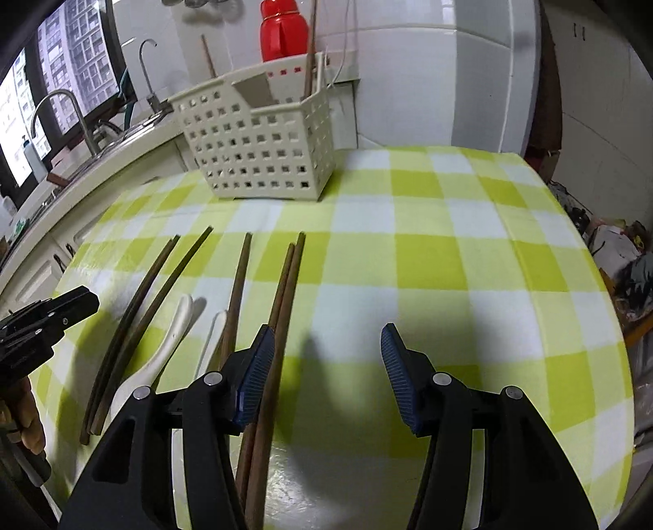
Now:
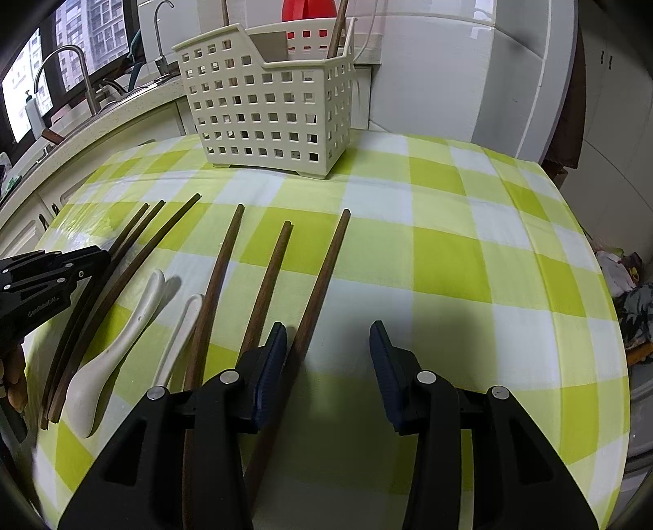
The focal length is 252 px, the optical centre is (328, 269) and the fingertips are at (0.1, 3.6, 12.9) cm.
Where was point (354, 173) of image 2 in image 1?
[342, 193]
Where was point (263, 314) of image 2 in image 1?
[277, 321]
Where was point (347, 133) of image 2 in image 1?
[332, 157]
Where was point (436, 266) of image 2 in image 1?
[419, 265]
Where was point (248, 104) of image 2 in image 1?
[242, 145]
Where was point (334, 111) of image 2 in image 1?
[317, 142]
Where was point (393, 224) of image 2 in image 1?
[379, 234]
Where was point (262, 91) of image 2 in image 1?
[253, 134]
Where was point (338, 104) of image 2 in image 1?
[320, 135]
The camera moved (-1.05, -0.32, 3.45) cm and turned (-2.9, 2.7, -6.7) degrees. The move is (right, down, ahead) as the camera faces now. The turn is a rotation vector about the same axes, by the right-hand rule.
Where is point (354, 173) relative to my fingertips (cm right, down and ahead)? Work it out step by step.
Match in image 1: (342, 193)
Lens distortion: small
Without the rotation = (342, 193) rotated by (2.9, -2.7, 6.7) degrees = (340, 181)
Shift in x = 340 - 354 = -14 px
Pixels from centre = 340 - 328 = 12 px
Depth = (focal length * move right - pixels from centre * move ahead) / shift = (252 * (-1.05) - 12 * 3.45) / (-14) = (-264.6 - 41.4) / (-14) = -306 / (-14) = 21.9 cm
Right of the camera ≈ 2.4 cm
Down from the camera ≈ -8.9 cm
From the fingertips = (right, down, depth) - fingertips = (2.4, -8.9, 21.9) - (0.1, 3.6, 12.9) = (2.3, -12.5, 9.0) cm
Is that point where the fingertips would close? no
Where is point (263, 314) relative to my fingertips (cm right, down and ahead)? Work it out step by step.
Match in image 1: (277, 321)
Lens distortion: too large to triangulate
Depth by eye ≈ 13.8 cm
Right of the camera = (x - centre x) * depth / focal length = (263 - 328) * 13.8 / 252 = -3.6 cm
Down from the camera = (y - centre y) * depth / focal length = (314 - 269) * 13.8 / 252 = 2.5 cm
From the fingertips = (right, down, depth) - fingertips = (-3.6, 2.5, 13.8) - (0.1, 3.6, 12.9) = (-3.7, -1.1, 0.9) cm
Is that point where the fingertips would close? maybe
